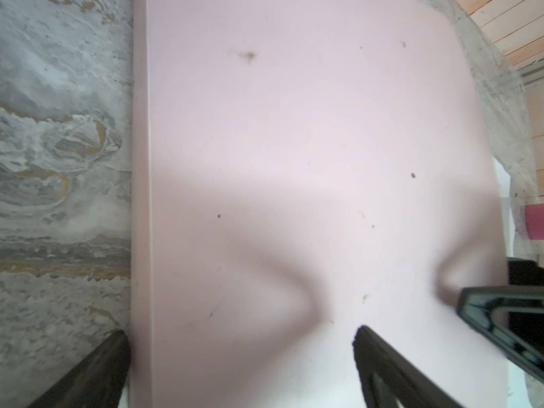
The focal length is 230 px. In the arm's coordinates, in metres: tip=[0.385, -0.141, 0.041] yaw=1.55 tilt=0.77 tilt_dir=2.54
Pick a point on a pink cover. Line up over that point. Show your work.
Pink cover: at (316, 221)
Where the gripper would land: (233, 338)
Offset right in the picture ≈ 0.039 m
Offset up in the picture ≈ 0.047 m
Picture right, in the arm's axes = (cos(yaw), sin(yaw)) = (cos(1.55), sin(1.55)) = (0.021, 1.000)
Picture up, in the arm's axes = (-sin(yaw), cos(yaw)) = (-1.000, 0.021)
Move = offset right * picture right + offset up * picture up = 0.039 * (0.021, 1.000) + 0.047 * (-1.000, 0.021) = (-0.046, 0.040) m
Target = tip + move = (0.385, -0.141) + (-0.046, 0.040) = (0.339, -0.101) m
Distance to move = sqrt((-0.046)^2 + 0.040^2) = 0.061 m
Lined up before moving (within 0.02 m)? 0.061 >= 0.02, so no
